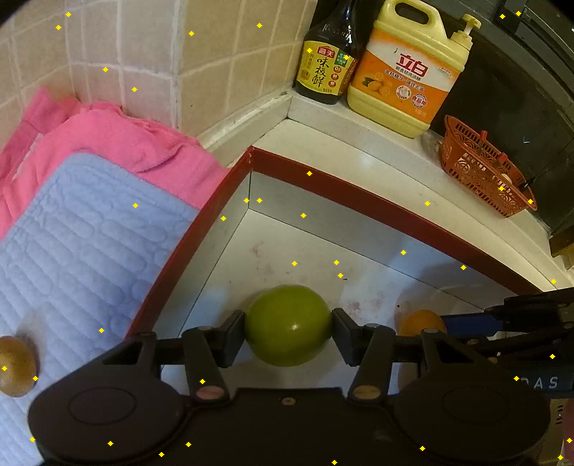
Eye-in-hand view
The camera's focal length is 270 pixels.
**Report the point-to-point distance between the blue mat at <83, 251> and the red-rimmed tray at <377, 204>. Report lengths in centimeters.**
23

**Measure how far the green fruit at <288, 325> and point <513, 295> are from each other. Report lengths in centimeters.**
21

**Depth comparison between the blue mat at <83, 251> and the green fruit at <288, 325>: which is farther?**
blue mat

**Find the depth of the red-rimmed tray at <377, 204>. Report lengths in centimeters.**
17

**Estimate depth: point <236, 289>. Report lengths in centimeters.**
19

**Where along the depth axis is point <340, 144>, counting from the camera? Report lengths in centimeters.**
39

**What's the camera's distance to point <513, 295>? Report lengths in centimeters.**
18

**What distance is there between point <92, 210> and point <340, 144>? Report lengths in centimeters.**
35

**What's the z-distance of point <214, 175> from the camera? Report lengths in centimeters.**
22

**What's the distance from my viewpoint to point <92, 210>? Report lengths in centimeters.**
19

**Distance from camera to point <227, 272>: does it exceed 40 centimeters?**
no

